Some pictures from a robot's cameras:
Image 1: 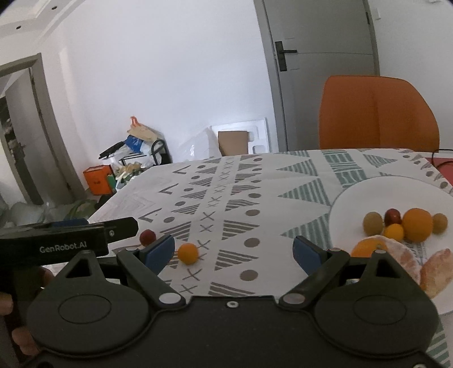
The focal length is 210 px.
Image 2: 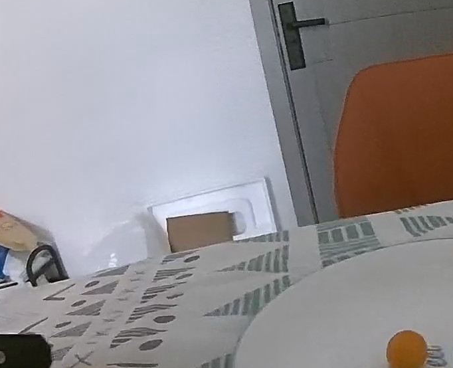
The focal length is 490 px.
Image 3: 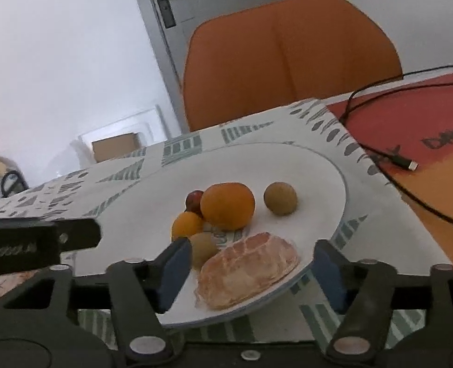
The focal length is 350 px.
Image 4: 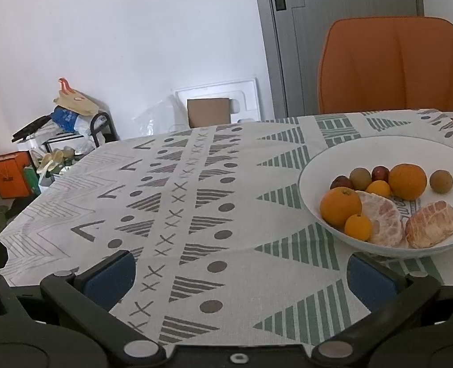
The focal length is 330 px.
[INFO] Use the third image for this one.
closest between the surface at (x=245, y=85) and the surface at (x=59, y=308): surface at (x=59, y=308)
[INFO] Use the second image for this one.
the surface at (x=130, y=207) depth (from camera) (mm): 1928
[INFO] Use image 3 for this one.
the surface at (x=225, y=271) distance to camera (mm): 214
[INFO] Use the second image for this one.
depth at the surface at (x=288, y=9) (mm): 1645
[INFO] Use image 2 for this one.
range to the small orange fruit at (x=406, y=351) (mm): 244
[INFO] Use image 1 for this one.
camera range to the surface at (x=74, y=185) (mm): 2224
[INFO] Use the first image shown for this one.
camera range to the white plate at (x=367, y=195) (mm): 233
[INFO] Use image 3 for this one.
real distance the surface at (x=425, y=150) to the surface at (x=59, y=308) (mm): 338
